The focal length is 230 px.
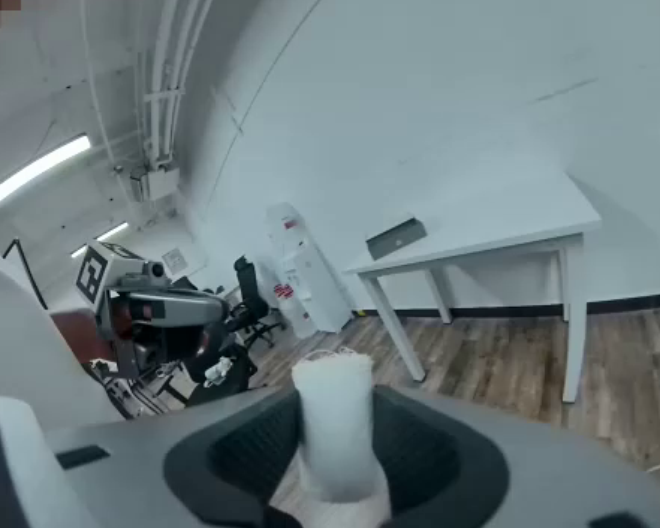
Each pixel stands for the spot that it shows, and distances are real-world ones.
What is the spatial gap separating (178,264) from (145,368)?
5367mm

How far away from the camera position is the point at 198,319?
0.207 meters

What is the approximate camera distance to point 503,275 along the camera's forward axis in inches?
41.47

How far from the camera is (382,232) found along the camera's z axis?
3.175 feet

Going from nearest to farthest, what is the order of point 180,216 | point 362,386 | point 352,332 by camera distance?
point 362,386 < point 352,332 < point 180,216

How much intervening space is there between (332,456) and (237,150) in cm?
256.4

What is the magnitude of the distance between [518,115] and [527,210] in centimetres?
48.2

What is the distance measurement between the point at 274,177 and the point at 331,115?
85.0 cm

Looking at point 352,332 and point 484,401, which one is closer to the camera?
point 484,401

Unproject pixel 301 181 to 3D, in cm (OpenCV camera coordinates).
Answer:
(-22.7, -65.7, 174.8)

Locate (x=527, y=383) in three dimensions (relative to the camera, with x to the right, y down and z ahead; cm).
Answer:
(88.4, 52.2, 72.6)

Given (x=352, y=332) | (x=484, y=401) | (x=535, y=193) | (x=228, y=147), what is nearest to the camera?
(x=535, y=193)

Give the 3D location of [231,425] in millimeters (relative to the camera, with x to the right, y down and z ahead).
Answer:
(-32, 51, 58)

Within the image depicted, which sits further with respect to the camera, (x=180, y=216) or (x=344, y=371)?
(x=180, y=216)

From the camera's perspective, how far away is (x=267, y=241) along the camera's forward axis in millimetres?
2625

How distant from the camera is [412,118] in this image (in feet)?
3.210

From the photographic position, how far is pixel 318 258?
2030 mm

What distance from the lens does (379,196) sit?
1357 millimetres

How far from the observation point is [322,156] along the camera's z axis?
1.486m

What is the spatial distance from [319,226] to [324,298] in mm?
643

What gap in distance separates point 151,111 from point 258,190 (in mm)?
1345

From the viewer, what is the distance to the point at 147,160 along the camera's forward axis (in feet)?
8.561

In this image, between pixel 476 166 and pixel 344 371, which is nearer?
pixel 344 371
